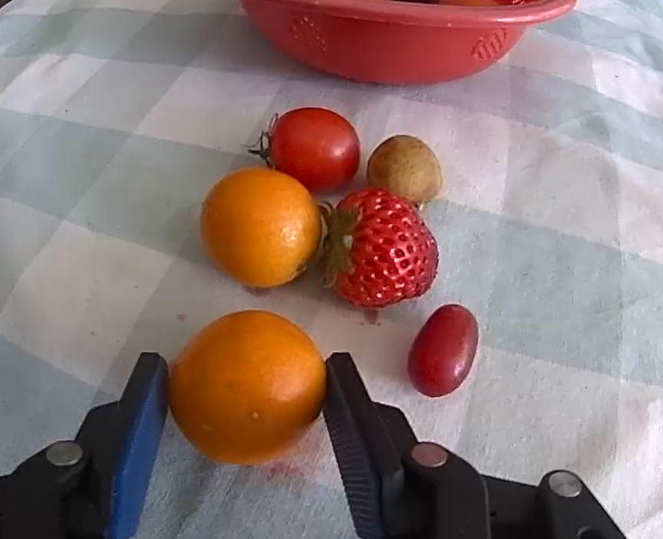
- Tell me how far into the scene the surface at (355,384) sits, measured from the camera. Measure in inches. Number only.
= 4.2
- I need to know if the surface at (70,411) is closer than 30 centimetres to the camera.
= yes
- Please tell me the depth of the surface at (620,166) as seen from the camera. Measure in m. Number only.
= 0.184
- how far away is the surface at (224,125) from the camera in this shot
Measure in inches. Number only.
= 7.7
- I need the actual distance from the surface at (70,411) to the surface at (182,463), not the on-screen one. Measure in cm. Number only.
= 4.0
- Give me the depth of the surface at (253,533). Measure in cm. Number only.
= 11.1
